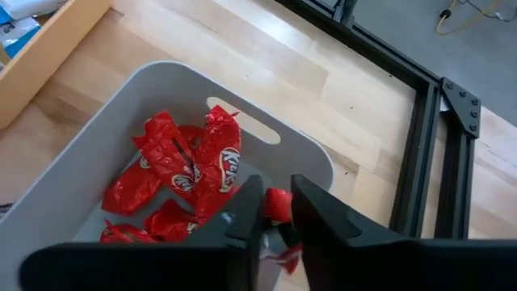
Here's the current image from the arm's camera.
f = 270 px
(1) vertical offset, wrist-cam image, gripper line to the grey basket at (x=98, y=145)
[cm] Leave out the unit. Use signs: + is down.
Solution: -0.1
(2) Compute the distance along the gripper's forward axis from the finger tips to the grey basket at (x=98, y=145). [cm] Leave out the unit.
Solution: 4.6
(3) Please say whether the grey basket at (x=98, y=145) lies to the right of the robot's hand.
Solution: No
